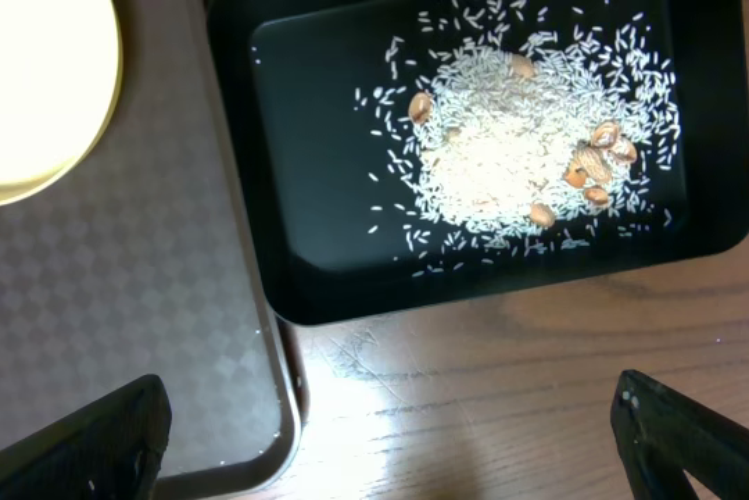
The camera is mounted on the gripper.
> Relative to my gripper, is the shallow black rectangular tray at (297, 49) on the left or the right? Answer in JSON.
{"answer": "left"}
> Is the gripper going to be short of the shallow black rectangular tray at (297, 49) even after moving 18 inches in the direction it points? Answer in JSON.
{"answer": false}
